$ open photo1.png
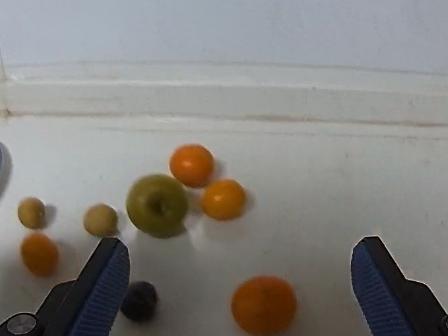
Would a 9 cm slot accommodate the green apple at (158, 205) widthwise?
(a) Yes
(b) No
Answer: a
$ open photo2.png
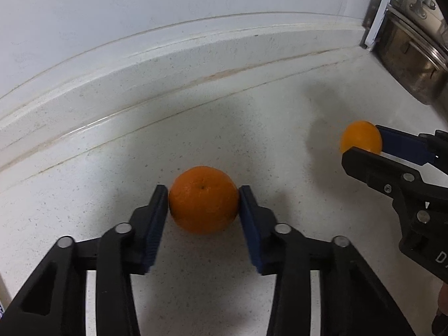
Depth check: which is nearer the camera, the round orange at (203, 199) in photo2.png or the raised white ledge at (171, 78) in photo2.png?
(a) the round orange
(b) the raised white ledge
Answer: a
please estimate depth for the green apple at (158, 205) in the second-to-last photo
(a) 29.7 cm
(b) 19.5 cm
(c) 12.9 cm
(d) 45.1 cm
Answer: a
